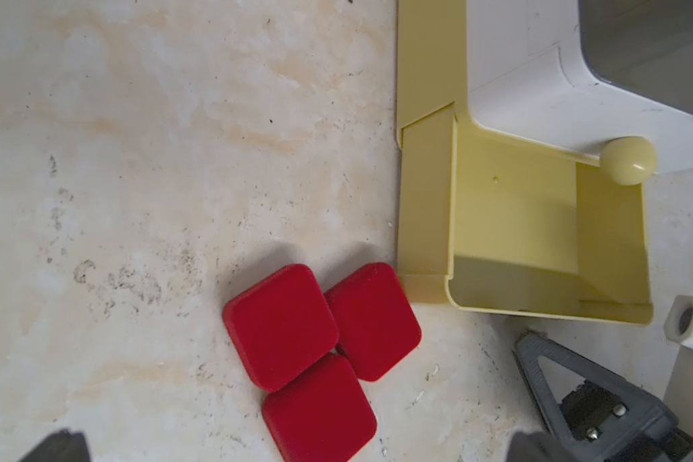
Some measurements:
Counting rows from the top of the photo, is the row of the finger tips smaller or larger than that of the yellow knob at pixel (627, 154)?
larger
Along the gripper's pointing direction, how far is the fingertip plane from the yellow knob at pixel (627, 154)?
around 188 millimetres
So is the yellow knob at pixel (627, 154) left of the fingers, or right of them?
right
